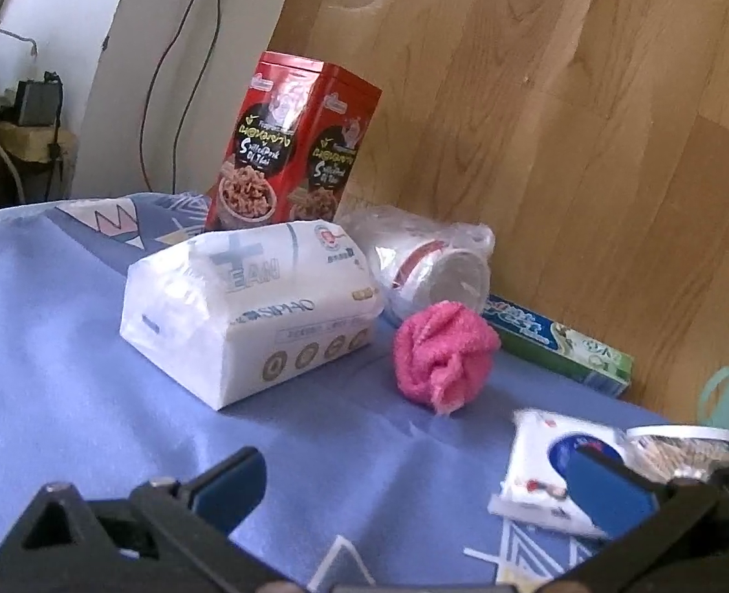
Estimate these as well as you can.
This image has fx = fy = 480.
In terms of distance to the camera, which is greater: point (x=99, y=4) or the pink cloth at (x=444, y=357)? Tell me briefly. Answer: Point (x=99, y=4) lies farther out.
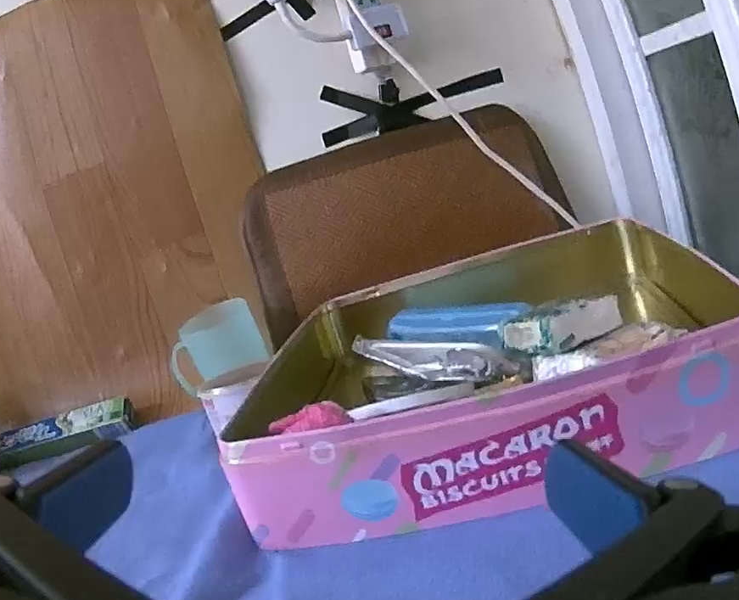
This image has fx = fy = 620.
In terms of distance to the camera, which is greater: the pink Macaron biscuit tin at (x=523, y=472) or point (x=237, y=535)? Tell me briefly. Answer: Point (x=237, y=535) lies farther out.
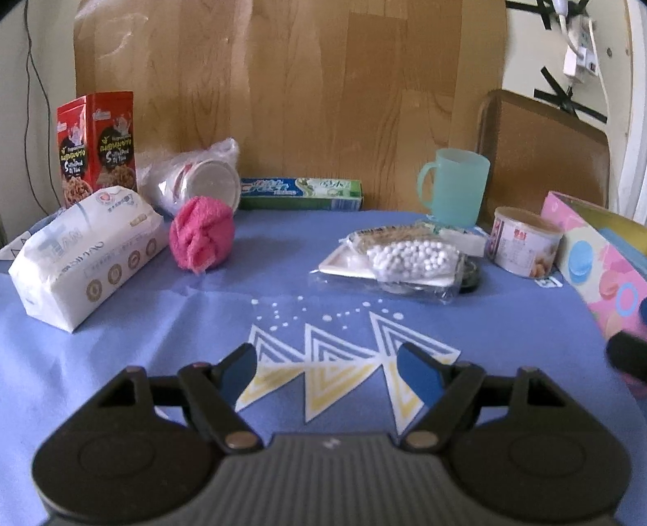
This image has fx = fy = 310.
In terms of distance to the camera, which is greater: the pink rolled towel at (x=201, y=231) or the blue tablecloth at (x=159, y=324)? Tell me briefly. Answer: The pink rolled towel lies farther out.
